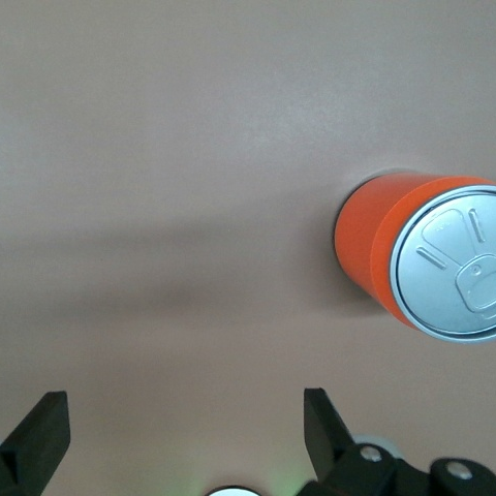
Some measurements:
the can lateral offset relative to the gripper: 24.7 cm right
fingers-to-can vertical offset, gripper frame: 3.3 cm up
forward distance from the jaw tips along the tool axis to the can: 24.3 cm
